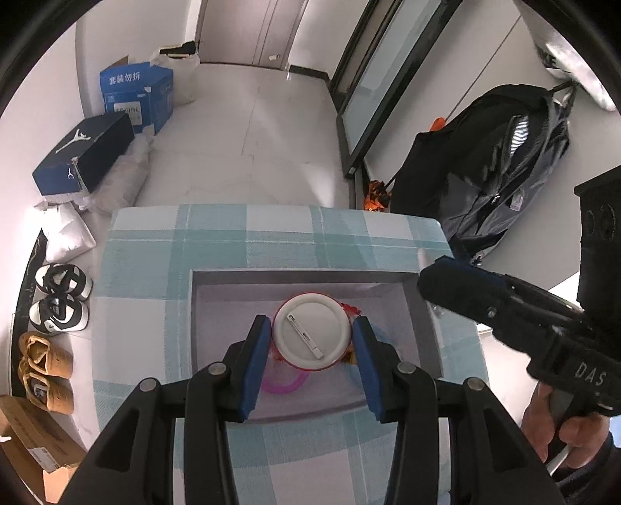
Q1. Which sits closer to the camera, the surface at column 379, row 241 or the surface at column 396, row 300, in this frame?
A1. the surface at column 396, row 300

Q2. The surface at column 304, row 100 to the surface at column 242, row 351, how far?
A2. around 1666 mm

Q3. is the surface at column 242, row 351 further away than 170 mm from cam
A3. no

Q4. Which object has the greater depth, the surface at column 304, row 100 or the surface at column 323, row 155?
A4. the surface at column 304, row 100

